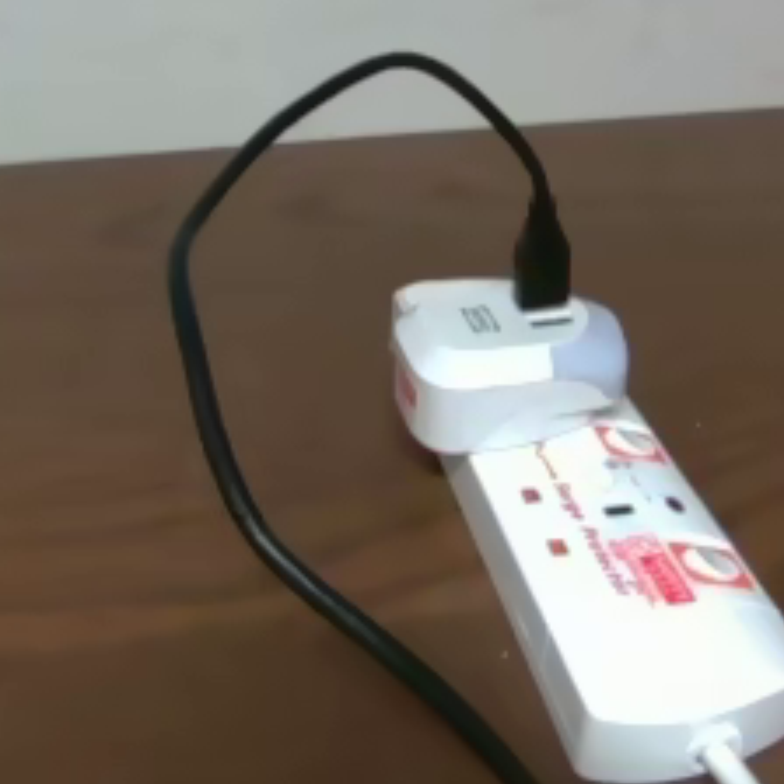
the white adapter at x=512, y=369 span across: 7.1 centimetres
